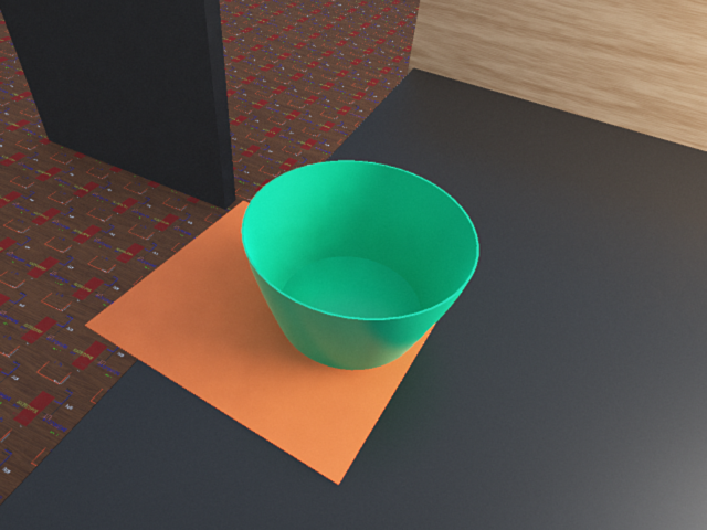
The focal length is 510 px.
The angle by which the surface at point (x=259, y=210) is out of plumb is 11 degrees.
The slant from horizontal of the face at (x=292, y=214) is 75 degrees.
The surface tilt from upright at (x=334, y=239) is 17 degrees.
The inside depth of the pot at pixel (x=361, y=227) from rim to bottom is 0.115 metres.
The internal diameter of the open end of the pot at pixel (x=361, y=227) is 0.219 metres.
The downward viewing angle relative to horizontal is 45 degrees.
